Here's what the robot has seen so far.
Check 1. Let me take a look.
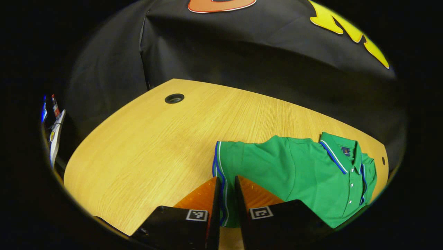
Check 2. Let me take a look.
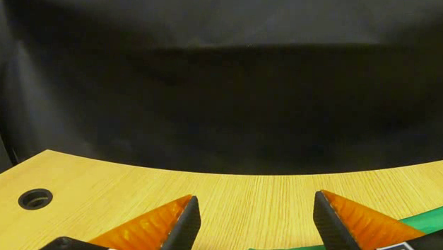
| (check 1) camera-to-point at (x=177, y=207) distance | 0.070 m |
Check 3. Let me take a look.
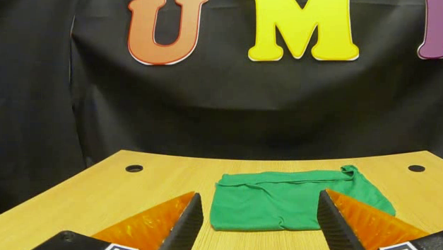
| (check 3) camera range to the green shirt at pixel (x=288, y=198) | 0.435 m |
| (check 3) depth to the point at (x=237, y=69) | 0.623 m |
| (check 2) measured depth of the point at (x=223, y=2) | 0.268 m |
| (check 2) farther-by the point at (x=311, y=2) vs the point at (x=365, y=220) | 0.155 m |
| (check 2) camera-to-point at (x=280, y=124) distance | 0.321 m |
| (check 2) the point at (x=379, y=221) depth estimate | 0.082 m |
